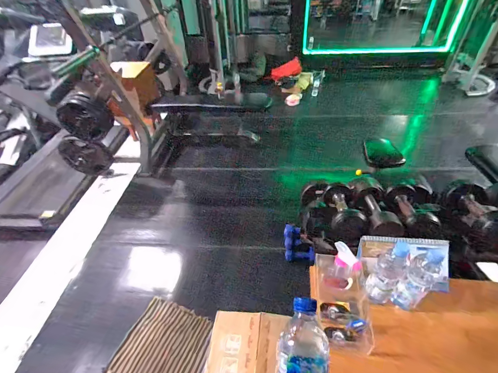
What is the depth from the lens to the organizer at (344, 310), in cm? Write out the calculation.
Edges: (335, 256), (348, 349)
Physical span parallel to the image plane ≈ 27.1 cm
Apparent span = sqrt((348 - 335)^2 + (349 - 256)^2) = 94 px
Focal length ≈ 270 px
Distance = focal length * physical span / apparent span = 270 * 27.1 / 94 = 77.8 cm
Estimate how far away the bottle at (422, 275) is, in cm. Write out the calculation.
Edges: (391, 294), (443, 261)
Physical span parallel to the image plane ≈ 15.9 cm
Apparent span = sqrt((443 - 391)^2 + (294 - 261)^2) = 62 px
Distance = focal length * physical span / apparent span = 270 * 15.9 / 62 = 69.2 cm
